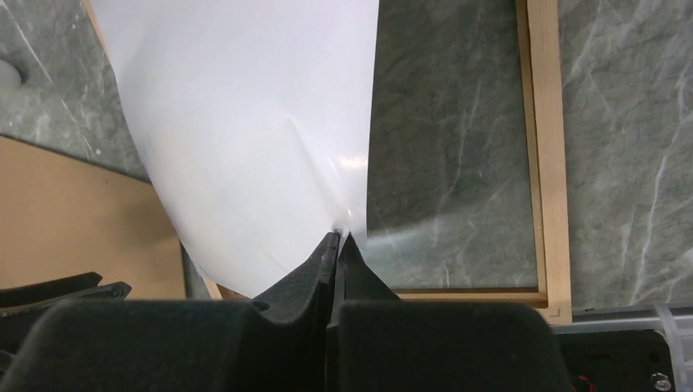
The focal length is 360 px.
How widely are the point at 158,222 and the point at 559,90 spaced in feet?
1.246

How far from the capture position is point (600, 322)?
0.894 feet

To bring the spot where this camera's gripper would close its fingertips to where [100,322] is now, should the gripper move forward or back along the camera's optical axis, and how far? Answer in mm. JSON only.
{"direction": "back", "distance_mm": 117}

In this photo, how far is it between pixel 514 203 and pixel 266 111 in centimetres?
18.6

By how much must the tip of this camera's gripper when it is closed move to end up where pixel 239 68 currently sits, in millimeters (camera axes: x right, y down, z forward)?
(-67, -100, 78)

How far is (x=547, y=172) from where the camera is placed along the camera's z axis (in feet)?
0.750

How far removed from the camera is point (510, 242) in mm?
271

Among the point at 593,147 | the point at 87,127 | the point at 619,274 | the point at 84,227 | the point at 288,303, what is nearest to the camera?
the point at 288,303

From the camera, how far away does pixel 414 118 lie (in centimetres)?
25.8

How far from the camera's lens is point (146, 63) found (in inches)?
10.50

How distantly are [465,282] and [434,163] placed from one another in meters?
0.106

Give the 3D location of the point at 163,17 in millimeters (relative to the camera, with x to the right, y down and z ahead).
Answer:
(-136, -126, 251)

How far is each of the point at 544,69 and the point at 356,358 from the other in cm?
23.0

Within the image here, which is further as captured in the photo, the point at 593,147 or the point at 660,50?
the point at 593,147

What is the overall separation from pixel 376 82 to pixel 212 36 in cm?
11.5

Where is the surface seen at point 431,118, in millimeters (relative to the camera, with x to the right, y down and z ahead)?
(56, -55, 254)

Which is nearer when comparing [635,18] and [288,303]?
[288,303]

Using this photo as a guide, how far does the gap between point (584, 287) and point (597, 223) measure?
5.5cm

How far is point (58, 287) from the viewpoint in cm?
34.3

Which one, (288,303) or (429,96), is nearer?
(288,303)

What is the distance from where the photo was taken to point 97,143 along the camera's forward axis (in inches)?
14.57

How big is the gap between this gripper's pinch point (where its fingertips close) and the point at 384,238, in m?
0.160

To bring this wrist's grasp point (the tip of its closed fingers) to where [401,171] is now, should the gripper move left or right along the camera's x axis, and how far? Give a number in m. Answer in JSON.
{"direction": "right", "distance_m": 0.044}

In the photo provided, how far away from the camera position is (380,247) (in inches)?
12.16

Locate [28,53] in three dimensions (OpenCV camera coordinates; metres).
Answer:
(-0.326, -0.142, 0.353)

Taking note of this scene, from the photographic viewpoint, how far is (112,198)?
1.267 feet

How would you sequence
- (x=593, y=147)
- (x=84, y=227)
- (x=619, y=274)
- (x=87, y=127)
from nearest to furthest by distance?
1. (x=593, y=147)
2. (x=619, y=274)
3. (x=87, y=127)
4. (x=84, y=227)
